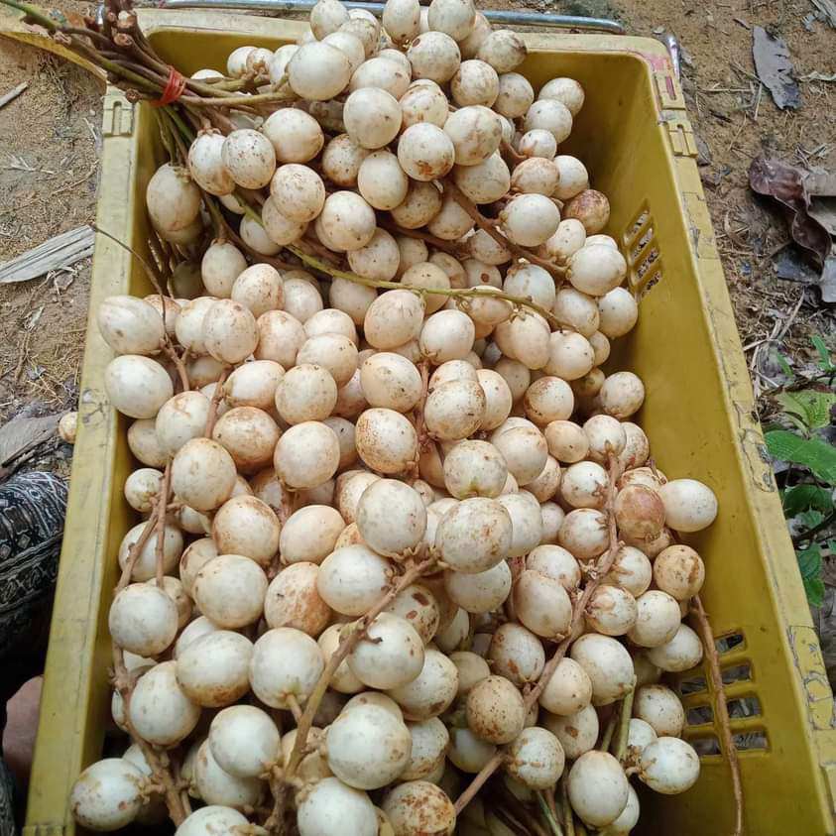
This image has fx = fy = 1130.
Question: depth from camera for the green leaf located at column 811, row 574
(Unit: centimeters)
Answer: About 76.2 centimeters.

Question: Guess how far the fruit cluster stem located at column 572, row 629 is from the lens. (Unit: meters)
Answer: Around 0.617 meters.

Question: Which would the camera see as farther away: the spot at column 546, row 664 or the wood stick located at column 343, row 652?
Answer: The spot at column 546, row 664 lies farther out.

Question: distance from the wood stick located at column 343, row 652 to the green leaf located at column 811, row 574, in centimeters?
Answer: Around 39.2 centimeters.

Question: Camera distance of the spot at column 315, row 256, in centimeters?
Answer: 71.2 centimeters or so.

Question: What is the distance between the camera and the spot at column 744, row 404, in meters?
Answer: Approximately 0.678 meters.

